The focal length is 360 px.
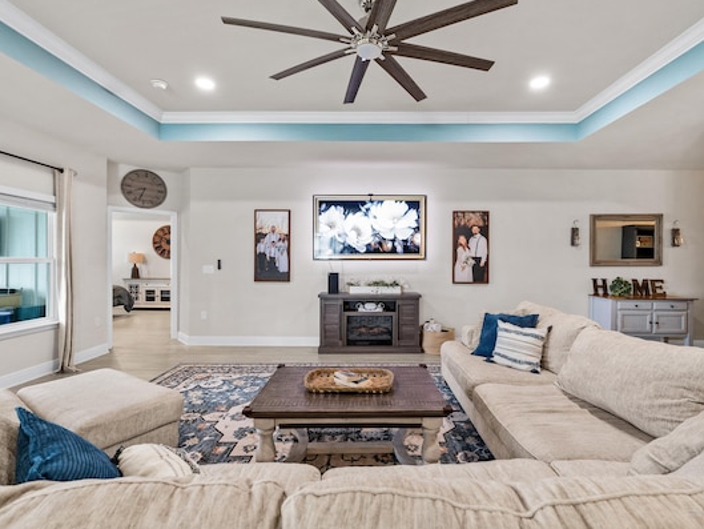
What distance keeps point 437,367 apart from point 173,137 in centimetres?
397

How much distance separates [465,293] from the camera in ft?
16.7

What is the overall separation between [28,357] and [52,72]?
292 centimetres

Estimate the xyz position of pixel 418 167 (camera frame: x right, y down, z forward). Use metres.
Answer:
(0.95, -1.37, 4.95)

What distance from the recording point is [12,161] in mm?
3776

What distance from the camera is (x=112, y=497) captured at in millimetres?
605

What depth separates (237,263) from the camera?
5236mm

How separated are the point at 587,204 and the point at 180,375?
5711 millimetres

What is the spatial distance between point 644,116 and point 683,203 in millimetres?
2692

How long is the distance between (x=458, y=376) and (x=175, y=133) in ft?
12.7

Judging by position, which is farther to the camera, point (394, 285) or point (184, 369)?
point (394, 285)

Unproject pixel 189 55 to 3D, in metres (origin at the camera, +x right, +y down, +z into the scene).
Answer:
(-1.27, -1.65, 2.86)

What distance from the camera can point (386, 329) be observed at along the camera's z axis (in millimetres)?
4908

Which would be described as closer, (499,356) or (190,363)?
(499,356)

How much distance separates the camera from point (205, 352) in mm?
4856

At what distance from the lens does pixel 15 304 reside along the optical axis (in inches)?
158

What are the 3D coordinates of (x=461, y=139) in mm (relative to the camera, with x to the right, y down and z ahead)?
(1233, -1403, 3897)

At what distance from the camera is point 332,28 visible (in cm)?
254

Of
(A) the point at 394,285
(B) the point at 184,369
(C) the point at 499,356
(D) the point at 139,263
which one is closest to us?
(C) the point at 499,356

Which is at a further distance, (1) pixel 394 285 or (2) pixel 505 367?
(1) pixel 394 285

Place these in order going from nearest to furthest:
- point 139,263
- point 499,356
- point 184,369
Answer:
point 499,356, point 184,369, point 139,263

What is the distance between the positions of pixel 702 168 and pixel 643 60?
3.22 metres

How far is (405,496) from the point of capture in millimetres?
594
